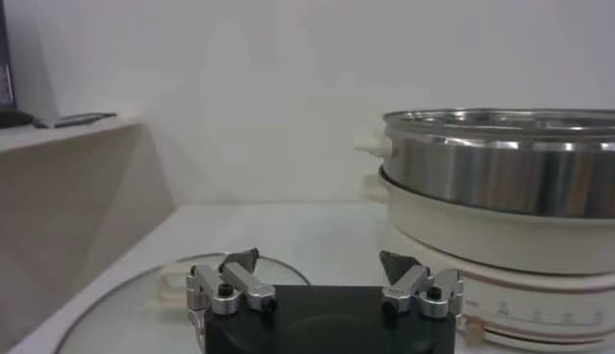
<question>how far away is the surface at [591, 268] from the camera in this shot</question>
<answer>26.3 centimetres</answer>
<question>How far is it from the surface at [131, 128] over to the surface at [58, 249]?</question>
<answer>39.2 centimetres</answer>
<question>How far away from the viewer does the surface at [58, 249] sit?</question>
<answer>80.3 centimetres</answer>
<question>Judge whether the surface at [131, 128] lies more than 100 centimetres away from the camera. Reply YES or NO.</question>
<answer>NO</answer>
